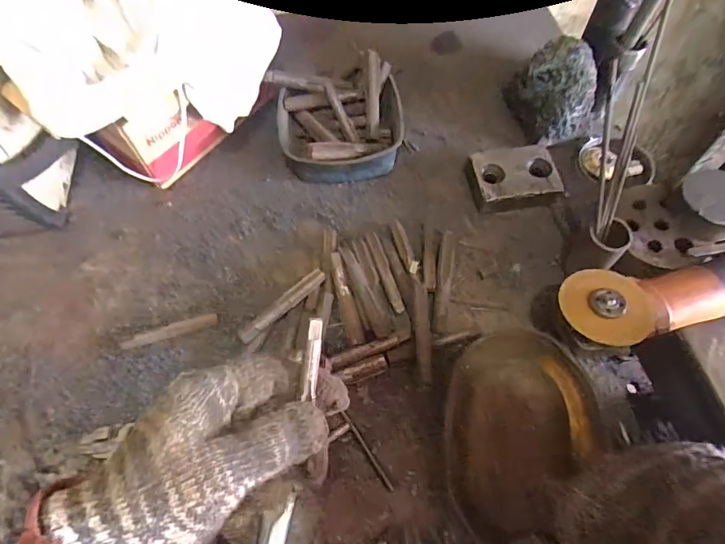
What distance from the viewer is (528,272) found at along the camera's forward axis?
0.503 meters

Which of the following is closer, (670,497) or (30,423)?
(670,497)

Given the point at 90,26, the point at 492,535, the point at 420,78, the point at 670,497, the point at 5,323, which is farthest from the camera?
the point at 420,78

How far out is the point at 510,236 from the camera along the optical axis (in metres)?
0.519

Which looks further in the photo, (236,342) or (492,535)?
(236,342)

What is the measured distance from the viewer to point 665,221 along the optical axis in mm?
478

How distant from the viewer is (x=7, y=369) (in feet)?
1.556

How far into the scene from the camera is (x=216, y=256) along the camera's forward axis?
53.3 centimetres

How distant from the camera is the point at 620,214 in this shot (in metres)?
0.510

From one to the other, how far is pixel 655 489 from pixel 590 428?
0.186 metres

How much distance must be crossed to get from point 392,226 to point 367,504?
0.963 feet

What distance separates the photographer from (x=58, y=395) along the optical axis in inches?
18.24

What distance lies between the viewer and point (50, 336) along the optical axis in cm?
49.1

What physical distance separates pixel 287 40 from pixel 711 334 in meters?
0.618

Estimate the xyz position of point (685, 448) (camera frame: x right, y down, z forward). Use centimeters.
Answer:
(17.6, 9.6, 24.2)

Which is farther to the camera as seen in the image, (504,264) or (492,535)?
(504,264)

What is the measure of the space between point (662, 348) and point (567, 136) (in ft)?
1.026

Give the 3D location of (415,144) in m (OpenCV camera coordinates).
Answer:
(0.070, -0.167, 0.587)

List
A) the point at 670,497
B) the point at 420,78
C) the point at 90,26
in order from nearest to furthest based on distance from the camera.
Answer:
the point at 670,497
the point at 90,26
the point at 420,78

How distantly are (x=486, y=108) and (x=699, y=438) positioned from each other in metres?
0.437

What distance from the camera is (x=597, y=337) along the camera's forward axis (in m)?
0.383

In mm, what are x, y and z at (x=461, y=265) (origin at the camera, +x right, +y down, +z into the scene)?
(114, -8, 515)

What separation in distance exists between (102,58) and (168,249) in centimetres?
20.3
